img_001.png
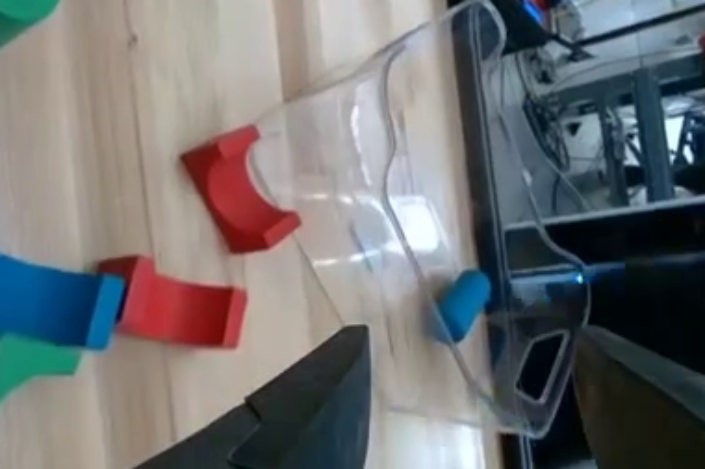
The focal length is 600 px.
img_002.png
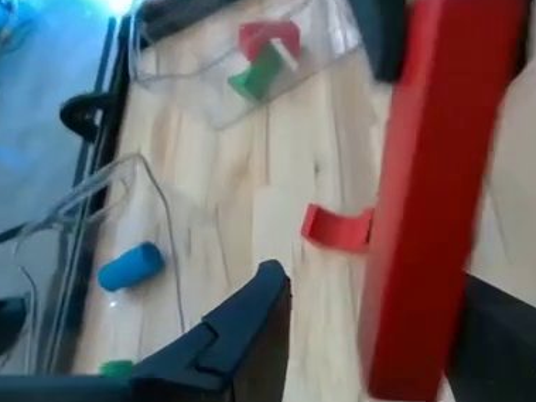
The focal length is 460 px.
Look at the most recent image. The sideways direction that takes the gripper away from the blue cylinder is right.
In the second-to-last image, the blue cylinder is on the right.
